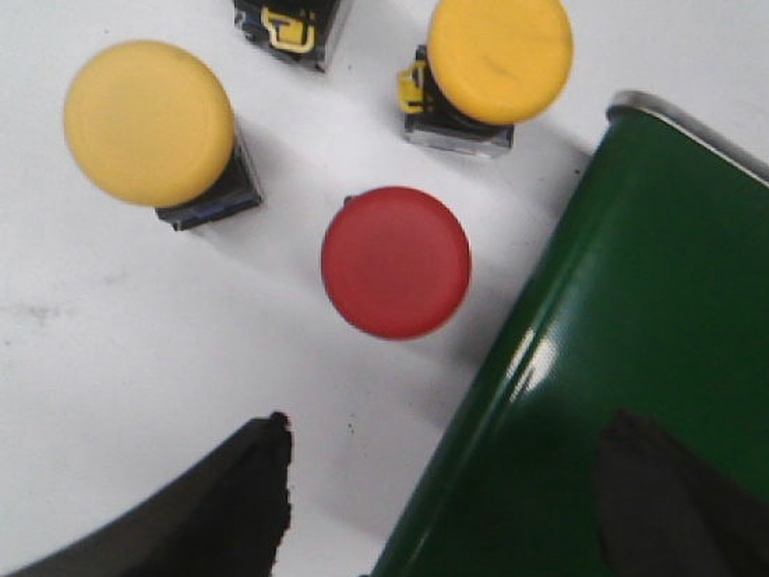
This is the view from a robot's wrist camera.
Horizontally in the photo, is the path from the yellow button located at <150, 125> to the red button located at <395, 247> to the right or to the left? right
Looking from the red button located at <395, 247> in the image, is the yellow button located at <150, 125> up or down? up
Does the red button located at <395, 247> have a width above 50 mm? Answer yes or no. no
